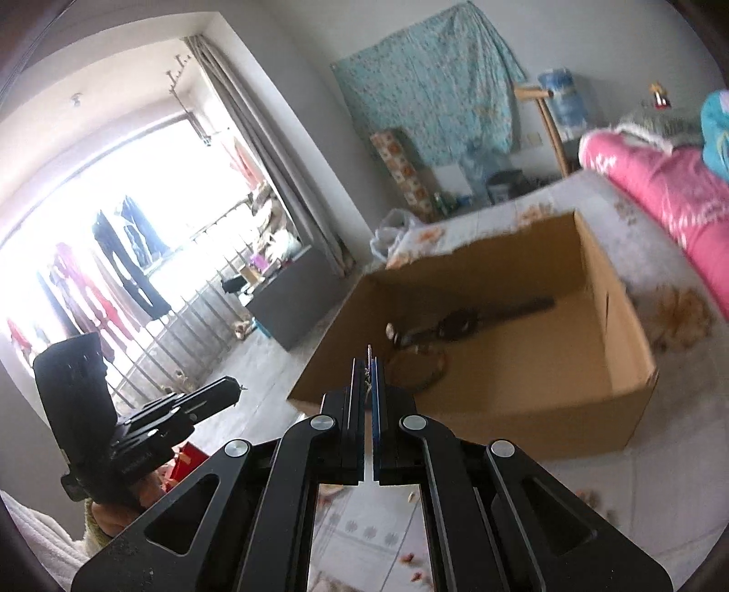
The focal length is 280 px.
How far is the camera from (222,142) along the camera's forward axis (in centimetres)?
201.0

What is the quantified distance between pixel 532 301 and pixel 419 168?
1973mm

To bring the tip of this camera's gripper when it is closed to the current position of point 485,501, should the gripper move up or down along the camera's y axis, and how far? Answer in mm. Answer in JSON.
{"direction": "down", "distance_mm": 19}

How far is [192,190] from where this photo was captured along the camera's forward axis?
214.2 cm

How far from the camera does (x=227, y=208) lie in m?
2.395

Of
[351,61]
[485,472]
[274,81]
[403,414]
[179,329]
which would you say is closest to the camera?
[485,472]

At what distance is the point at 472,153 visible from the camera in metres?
1.648

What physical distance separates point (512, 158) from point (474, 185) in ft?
1.233

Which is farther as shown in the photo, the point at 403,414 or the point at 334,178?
the point at 334,178

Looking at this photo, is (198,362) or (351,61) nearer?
(351,61)

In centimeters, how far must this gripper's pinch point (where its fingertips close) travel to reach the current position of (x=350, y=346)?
21.7

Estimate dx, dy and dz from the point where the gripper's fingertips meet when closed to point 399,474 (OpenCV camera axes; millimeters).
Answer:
(7, 13, -61)

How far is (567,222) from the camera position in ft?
0.798

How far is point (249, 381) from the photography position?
1.649 m

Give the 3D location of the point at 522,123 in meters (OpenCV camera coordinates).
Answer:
(1.028, -1.208, 1.441)

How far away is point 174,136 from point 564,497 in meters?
3.318

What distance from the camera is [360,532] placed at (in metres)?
0.207

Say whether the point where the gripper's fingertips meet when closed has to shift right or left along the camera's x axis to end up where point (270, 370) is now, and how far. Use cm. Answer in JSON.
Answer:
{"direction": "left", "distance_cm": 63.0}

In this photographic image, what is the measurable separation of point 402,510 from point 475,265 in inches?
11.23

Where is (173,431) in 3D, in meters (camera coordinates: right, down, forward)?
(-0.123, 0.082, 0.127)

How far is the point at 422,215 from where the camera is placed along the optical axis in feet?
6.643

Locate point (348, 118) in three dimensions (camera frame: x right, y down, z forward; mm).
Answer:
(-190, -1433, 1877)

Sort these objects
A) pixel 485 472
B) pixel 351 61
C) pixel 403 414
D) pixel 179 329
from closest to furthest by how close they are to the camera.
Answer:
pixel 485 472 → pixel 403 414 → pixel 351 61 → pixel 179 329

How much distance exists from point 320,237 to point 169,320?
1510mm

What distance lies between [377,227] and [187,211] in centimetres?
179.0

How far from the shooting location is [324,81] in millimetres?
1705

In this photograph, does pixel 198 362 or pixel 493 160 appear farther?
pixel 198 362
